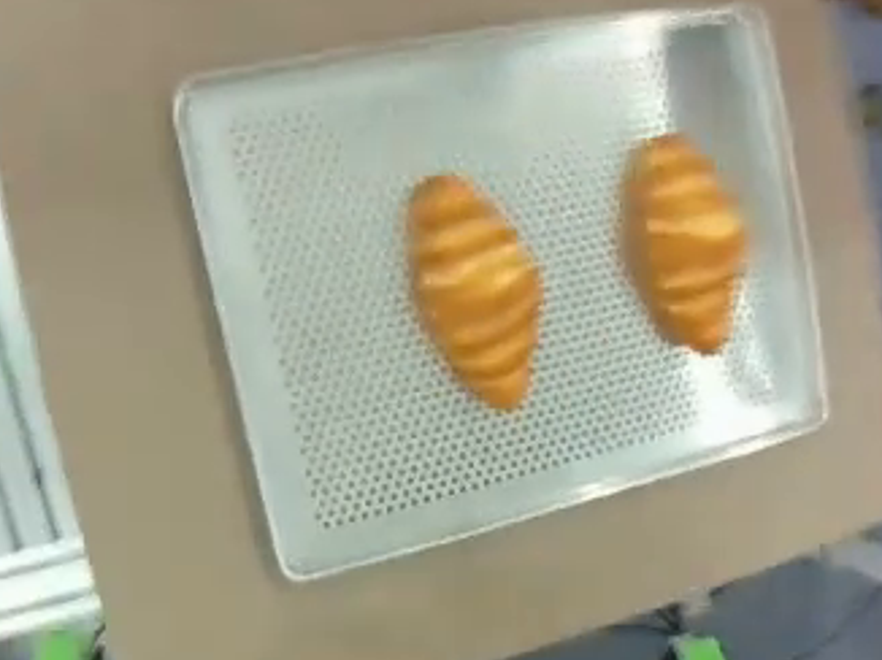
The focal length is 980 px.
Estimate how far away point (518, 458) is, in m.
0.619
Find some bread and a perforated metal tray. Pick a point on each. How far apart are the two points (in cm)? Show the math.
Bread: pixel (474, 279), depth ≈ 55.6 cm
Perforated metal tray: pixel (382, 463), depth ≈ 59.9 cm
Difference across the image ≈ 12.1 cm
Depth difference = 59.9 - 55.6 = 4.3 cm
Total distance = √(difference across the image² + depth difference²) = √(12.1² + 4.3²) = 12.8 cm
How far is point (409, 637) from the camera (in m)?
0.617
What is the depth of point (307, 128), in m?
0.569
